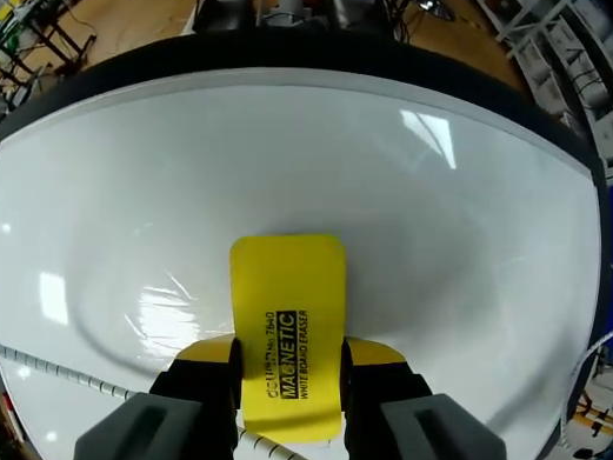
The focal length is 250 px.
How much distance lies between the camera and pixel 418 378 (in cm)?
6.6

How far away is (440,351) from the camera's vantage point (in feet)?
0.43

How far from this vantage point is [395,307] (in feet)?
0.43

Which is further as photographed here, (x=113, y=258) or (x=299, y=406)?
(x=113, y=258)

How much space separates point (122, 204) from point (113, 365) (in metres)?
0.11

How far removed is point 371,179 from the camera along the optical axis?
13.5cm

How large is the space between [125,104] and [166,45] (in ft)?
0.22

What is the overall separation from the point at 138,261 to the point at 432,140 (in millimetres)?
199

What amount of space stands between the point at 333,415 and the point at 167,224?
131mm

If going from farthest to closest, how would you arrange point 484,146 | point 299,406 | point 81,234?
point 484,146, point 81,234, point 299,406

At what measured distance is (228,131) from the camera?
0.432 ft

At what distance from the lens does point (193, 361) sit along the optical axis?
7.3cm

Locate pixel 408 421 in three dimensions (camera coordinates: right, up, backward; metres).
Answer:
(0.027, -0.048, -0.045)

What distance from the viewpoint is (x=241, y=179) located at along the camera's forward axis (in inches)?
5.12

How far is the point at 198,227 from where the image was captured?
12.6cm

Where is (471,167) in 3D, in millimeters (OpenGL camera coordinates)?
(116, 43, -142)

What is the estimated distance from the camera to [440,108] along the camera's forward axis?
14.4 centimetres

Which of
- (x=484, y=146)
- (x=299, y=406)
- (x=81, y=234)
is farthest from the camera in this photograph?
(x=484, y=146)

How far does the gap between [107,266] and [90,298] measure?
0.03m

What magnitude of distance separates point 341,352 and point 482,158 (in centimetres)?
16.3

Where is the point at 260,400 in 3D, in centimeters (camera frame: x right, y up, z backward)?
(-1.9, -7.4, -8.7)

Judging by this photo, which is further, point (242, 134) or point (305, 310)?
point (242, 134)

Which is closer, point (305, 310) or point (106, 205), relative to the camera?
point (305, 310)
